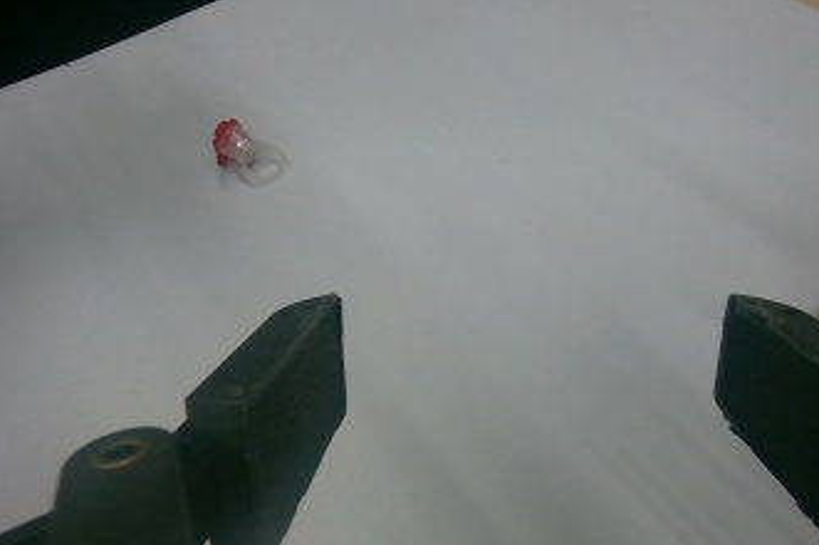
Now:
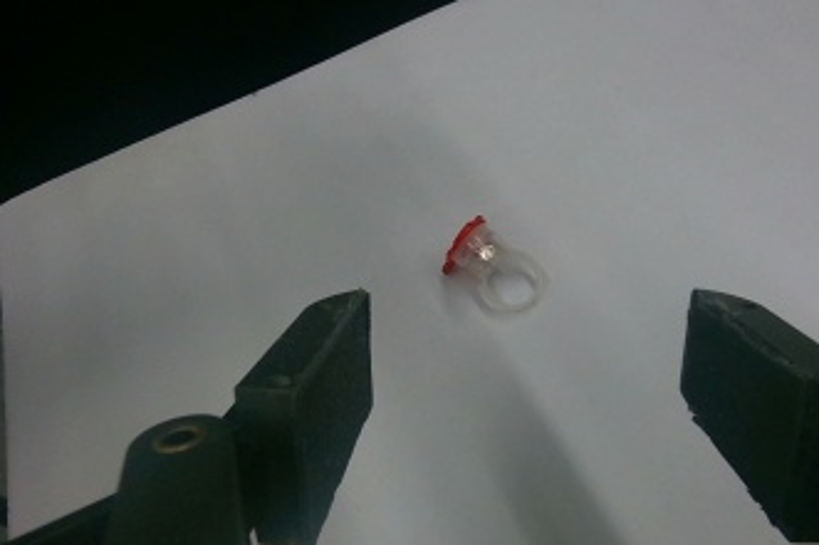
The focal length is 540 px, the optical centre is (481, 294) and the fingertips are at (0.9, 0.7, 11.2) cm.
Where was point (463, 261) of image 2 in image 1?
[226, 150]
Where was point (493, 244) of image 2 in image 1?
[248, 138]
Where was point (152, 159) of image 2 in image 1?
out of view
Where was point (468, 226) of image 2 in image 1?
[224, 124]
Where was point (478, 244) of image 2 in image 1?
[236, 137]
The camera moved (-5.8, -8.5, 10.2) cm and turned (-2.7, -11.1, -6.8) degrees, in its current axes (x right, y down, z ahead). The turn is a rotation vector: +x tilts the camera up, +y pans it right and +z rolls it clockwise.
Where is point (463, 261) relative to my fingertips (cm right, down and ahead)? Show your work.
Match in image 1: (226, 150)
Lens distortion: small
Corrected for the turn = (226, 150) rotated by (2.7, 11.1, 6.8) degrees = (361, 111)
Shift in y = 111 − 261 = -150 px
Pixels from centre = 111 − 294 = -183 px
Depth = (focal length × move down − pixels from centre × move ahead) ÷ shift = (540 × (-8.5) − (-183) × 10.2) ÷ (-150) = (-4590 − (-1866.6)) ÷ (-150) = -2723.4 ÷ (-150) = 18.2 cm
Right of the camera = (x − centre x) × depth ÷ focal length = (463 − 481) × 18.2 ÷ 540 = -0.6 cm
Down from the camera = (y − centre y) × depth ÷ focal length = (261 − 294) × 18.2 ÷ 540 = -1.1 cm
Offset = (right, down, depth) − fingertips = (-0.6, -1.1, 18.2) − (0.9, 0.7, 11.2) = (-1.5, -1.8, 7.0) cm
Between the fingers? no
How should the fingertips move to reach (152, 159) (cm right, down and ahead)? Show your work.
Match in image 1: out of view, so can't triangulate
Depth ≈ 25.2 cm
Right of the camera = (x − centre x) × depth ÷ focal length = (152 − 481) × 25.2 ÷ 540 = -15.4 cm
Down from the camera = (y − centre y) × depth ÷ focal length = (159 − 294) × 25.2 ÷ 540 = -6.3 cm
Offset = (right, down, depth) − fingertips = (-15.4, -6.3, 25.2) − (0.9, 0.7, 11.2) = (-16.3, -7.0, 14.0) cm
Between the fingers? no
